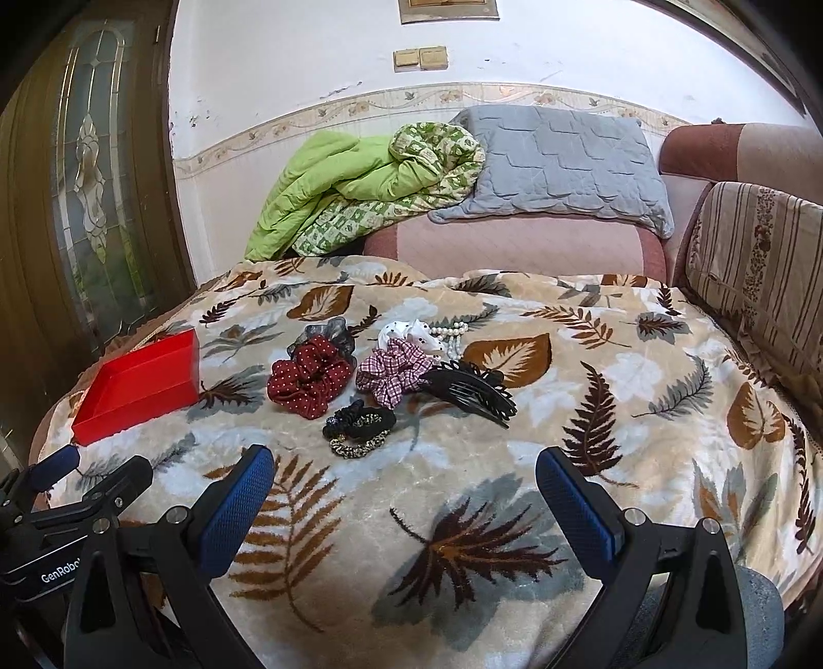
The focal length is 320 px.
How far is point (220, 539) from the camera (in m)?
0.063
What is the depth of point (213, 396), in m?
0.386
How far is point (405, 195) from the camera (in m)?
0.699
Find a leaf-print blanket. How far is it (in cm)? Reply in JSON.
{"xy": [427, 551], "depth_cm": 19.3}
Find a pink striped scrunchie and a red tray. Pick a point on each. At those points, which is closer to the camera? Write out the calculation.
Pink striped scrunchie: pixel (392, 370), depth ≈ 36.8 cm
Red tray: pixel (155, 380), depth ≈ 42.8 cm
Compare the depths: 36.8 < 42.8
Answer: pink striped scrunchie
